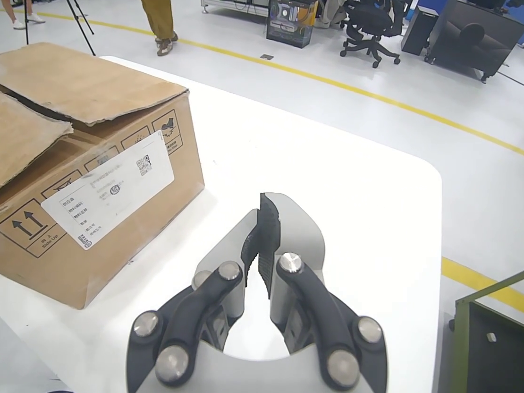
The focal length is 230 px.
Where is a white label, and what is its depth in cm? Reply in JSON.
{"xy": [107, 190], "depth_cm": 22.2}
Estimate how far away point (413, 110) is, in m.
1.887
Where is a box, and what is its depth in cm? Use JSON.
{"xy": [63, 158], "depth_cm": 18.0}
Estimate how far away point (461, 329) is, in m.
0.736
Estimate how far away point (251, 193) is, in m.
0.381
